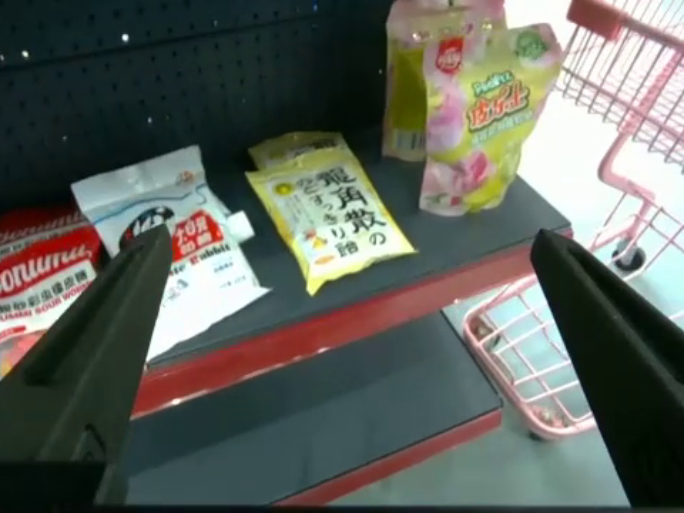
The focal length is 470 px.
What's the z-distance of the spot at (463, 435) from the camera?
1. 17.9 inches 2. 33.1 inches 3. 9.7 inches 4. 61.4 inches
2.
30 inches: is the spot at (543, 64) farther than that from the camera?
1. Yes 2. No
2.
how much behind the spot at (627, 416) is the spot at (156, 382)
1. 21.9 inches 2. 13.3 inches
2.
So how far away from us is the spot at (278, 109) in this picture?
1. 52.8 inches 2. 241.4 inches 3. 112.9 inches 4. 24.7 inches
4.
